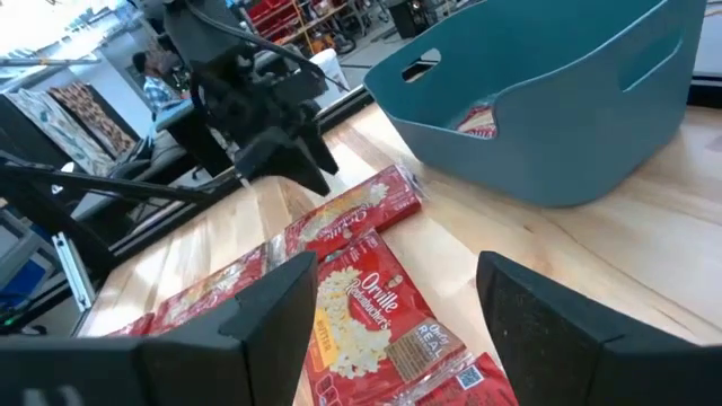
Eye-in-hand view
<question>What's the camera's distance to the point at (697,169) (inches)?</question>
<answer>10.1 inches or so.</answer>
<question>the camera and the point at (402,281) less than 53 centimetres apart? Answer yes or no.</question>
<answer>Yes.</answer>
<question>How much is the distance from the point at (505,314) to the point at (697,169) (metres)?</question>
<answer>It comes to 0.267 metres.</answer>
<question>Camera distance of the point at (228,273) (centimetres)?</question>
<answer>42.9 centimetres.</answer>
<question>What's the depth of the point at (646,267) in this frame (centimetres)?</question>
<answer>It's roughly 21.6 centimetres from the lens.</answer>
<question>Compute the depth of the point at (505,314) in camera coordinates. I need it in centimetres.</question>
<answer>The point at (505,314) sits about 8.8 centimetres away.</answer>
